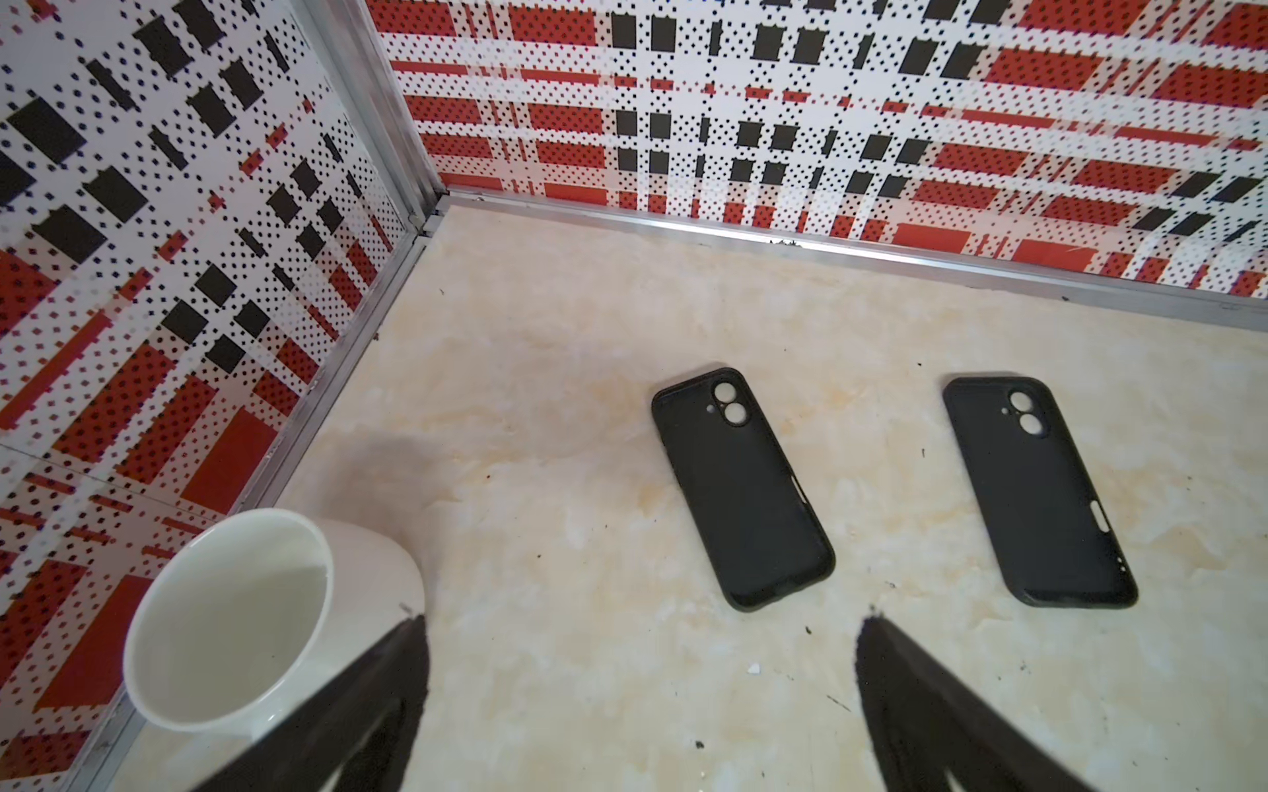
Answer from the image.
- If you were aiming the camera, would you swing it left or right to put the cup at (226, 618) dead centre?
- Left
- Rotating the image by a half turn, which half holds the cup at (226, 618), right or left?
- Right
